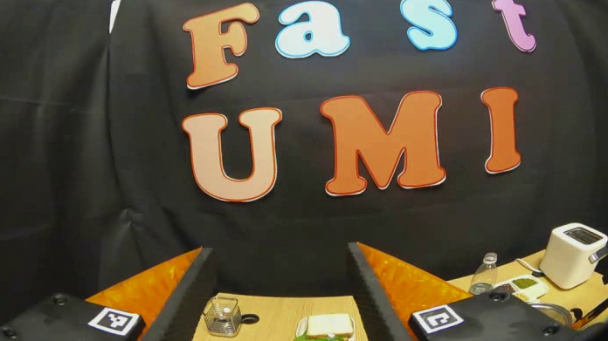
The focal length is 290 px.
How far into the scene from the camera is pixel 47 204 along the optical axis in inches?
17.52

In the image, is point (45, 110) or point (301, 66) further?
point (301, 66)

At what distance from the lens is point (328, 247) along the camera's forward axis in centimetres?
78.6

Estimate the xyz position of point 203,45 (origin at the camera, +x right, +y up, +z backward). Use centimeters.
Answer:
(-31.3, 43.4, -74.4)

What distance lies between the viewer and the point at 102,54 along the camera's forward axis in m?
0.69

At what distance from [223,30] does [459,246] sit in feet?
3.47

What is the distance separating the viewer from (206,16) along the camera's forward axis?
73.2 cm

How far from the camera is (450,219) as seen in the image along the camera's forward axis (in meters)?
0.73

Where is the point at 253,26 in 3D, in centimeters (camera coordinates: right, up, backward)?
(-14.6, 48.9, -72.6)

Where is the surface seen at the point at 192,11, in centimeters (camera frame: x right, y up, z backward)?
(-37.0, 59.5, -73.7)

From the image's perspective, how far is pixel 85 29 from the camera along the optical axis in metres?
0.58

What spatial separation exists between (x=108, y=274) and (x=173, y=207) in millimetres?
341

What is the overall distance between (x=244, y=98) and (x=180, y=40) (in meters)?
0.33

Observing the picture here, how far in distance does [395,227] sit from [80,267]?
86.7cm

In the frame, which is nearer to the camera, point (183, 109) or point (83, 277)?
point (83, 277)

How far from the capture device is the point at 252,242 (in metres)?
0.81

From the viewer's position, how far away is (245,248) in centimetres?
82.3

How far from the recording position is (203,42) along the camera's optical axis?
0.74 m

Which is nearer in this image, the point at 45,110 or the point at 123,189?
the point at 45,110

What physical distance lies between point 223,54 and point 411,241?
33.20 inches

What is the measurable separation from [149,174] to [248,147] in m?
0.36
